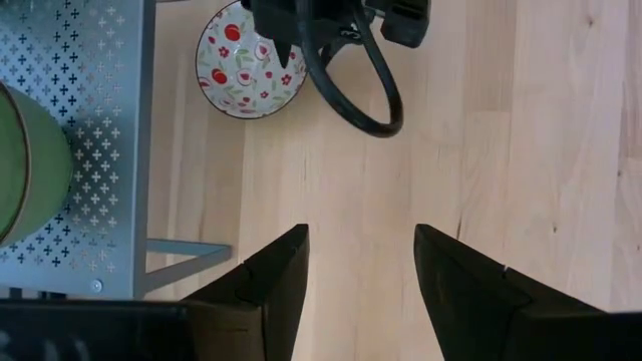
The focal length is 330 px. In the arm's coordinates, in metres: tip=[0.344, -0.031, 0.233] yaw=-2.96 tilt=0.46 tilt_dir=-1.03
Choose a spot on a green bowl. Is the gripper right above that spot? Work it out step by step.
Green bowl: at (34, 149)
Where the gripper would land: (372, 219)
Error right in the picture ≈ -0.199 m
Error up in the picture ≈ 0.048 m
Picture right, in the arm's axes = (cos(yaw), sin(yaw)) = (cos(-2.96), sin(-2.96)) = (-0.984, -0.181)
Picture up, in the arm's axes = (-sin(yaw), cos(yaw)) = (0.181, -0.984)
Move = error right × picture right + error up × picture up = -0.199 × (-0.984, -0.181) + 0.048 × (0.181, -0.984) = (0.205, -0.011) m
Goal = tip + move = (0.344, -0.031) + (0.205, -0.011) = (0.549, -0.042) m
Length of the move = √(0.205² + (-0.011)²) = 0.205 m
Lined up (within 0.02 m)? 0.205 ≥ 0.02, so no
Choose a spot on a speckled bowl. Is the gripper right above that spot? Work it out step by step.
Speckled bowl: at (248, 85)
Where the gripper would land: (372, 219)
Error right in the picture ≈ -0.137 m
Error up in the picture ≈ 0.151 m
Picture right, in the arm's axes = (cos(yaw), sin(yaw)) = (cos(-2.96), sin(-2.96)) = (-0.984, -0.181)
Picture up, in the arm's axes = (-sin(yaw), cos(yaw)) = (0.181, -0.984)
Move = error right × picture right + error up × picture up = -0.137 × (-0.984, -0.181) + 0.151 × (0.181, -0.984) = (0.162, -0.124) m
Goal = tip + move = (0.344, -0.031) + (0.162, -0.124) = (0.506, -0.155) m
Length of the move = √(0.162² + (-0.124)²) = 0.204 m
Lined up (within 0.02 m)? 0.204 ≥ 0.02, so no
